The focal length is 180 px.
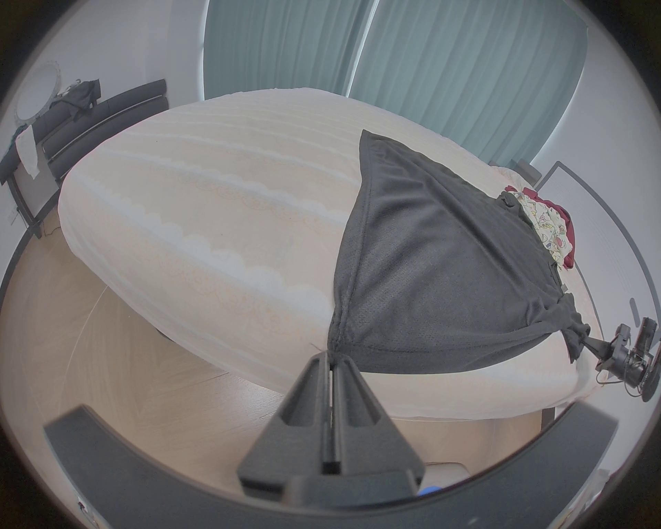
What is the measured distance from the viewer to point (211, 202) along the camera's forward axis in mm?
132

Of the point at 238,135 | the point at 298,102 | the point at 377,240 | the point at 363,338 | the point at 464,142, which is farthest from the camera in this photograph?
the point at 464,142

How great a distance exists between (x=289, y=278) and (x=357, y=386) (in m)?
0.074

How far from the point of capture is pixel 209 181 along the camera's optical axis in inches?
5.78

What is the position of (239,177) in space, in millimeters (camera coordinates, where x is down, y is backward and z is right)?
(-87, -158, -91)

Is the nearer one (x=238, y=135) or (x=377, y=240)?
(x=377, y=240)

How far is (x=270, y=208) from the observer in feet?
0.463

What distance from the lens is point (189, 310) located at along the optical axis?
107 millimetres

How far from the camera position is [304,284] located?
4.42 inches

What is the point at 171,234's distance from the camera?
10.9 cm

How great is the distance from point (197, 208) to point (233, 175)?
58 mm

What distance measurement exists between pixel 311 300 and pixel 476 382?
150 millimetres

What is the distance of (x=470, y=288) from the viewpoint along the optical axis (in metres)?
0.134

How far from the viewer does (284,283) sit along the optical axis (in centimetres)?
11.0

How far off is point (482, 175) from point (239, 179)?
0.851 metres

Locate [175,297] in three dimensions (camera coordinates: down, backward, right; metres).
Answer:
(0.024, -0.105, -0.114)

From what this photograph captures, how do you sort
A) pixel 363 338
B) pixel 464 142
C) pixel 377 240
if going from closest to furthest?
pixel 363 338 < pixel 377 240 < pixel 464 142

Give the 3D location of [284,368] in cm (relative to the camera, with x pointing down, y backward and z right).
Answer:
(7.1, -11.0, -3.1)

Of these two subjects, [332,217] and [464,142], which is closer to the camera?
[332,217]

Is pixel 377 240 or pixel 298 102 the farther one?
pixel 298 102

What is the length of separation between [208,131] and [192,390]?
1.906ft

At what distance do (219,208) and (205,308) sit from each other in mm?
80

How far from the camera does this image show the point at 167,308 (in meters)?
0.113
